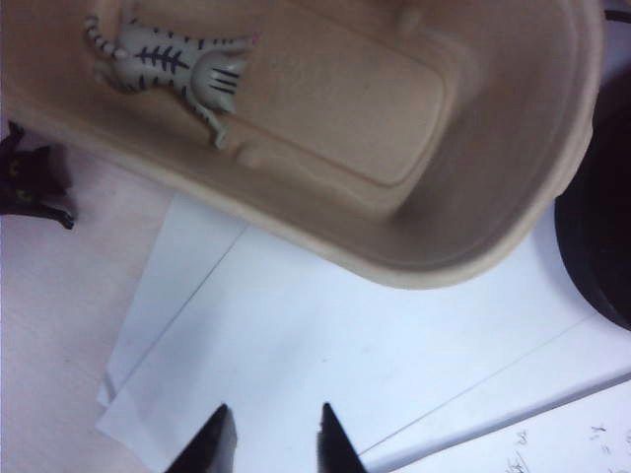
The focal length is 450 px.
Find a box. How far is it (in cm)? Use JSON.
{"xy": [472, 266], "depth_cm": 13.3}
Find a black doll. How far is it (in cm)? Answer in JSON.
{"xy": [24, 176], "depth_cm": 17.0}
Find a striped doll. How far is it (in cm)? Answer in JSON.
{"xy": [173, 59], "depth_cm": 16.0}
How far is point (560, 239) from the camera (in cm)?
17.9
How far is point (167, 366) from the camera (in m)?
0.181
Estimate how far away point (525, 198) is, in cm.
13.6
